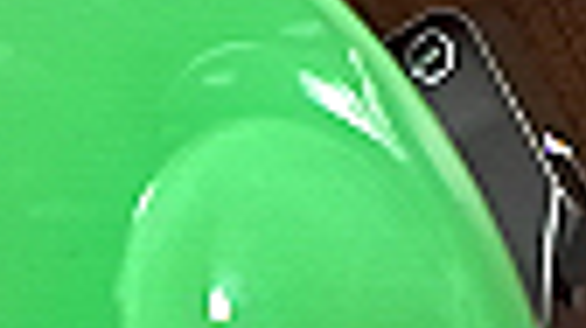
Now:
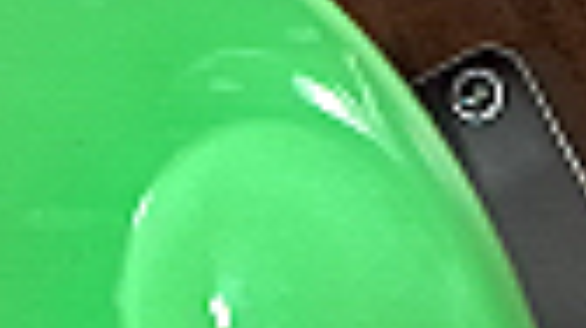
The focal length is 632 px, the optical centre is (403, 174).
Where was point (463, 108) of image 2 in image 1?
[421, 70]
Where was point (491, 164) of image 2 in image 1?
[444, 119]
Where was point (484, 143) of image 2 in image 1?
[438, 100]
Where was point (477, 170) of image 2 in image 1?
hidden
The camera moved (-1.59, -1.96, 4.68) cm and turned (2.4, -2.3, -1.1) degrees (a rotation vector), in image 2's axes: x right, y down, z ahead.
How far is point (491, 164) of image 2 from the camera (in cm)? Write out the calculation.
Match in image 1: (444, 119)
Lens distortion: small
Without the rotation = (444, 119) rotated by (-2.4, 2.3, 1.1) degrees = (470, 146)
Parallax in x = 470 - 491 = -21 px
Pixels from centre = 470 - 403 = 67 px
Depth = (focal length * move right - pixels from centre * move ahead) / parallax = (632 * (-1.59) - 67 * 4.68) / (-21) = (-1004.88 - 313.56) / (-21) = -1318.44 / (-21) = 62.8 cm
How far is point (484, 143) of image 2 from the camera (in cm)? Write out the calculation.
Match in image 1: (438, 100)
Lens distortion: small
Without the rotation = (438, 100) rotated by (-2.4, 2.3, 1.1) degrees = (464, 127)
Parallax in x = 464 - 484 = -20 px
Pixels from centre = 464 - 403 = 61 px
Depth = (focal length * move right - pixels from centre * move ahead) / parallax = (632 * (-1.59) - 61 * 4.68) / (-20) = (-1004.88 - 285.48) / (-20) = -1290.36 / (-20) = 64.5 cm
